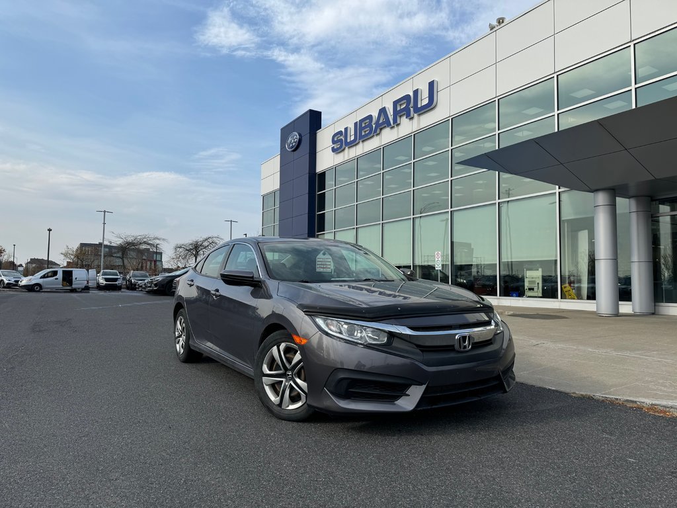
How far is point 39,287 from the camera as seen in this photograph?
109 feet

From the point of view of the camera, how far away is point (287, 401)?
3.76 metres

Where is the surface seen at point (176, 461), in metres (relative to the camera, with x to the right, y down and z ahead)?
(-1.00, 1.28, 3.03)

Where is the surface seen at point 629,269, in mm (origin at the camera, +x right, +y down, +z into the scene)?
(7879, 420, 13281)

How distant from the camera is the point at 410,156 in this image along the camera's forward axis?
20734 mm

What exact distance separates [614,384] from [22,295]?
27.5m

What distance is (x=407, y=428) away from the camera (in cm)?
358

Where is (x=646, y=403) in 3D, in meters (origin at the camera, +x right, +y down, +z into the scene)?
(2.67, 1.29, 4.24)

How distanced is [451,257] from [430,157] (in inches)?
165

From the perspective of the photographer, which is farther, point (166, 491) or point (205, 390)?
point (205, 390)

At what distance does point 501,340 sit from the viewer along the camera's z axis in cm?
379

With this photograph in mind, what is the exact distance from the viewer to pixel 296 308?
3717 millimetres

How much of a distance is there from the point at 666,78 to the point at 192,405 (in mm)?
13609

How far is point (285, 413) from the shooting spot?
3.72 meters

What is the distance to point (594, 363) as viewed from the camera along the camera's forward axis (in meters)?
6.02

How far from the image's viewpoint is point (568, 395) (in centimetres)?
460

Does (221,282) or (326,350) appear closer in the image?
(326,350)

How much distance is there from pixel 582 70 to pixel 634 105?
2.02 metres

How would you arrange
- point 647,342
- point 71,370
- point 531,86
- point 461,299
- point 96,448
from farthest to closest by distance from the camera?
point 531,86, point 647,342, point 71,370, point 461,299, point 96,448

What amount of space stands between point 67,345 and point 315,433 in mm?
5725

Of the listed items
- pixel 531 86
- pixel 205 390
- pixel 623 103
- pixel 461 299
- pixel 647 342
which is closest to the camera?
pixel 461 299

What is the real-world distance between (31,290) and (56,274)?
6.57 ft

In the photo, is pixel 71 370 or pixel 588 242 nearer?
pixel 71 370
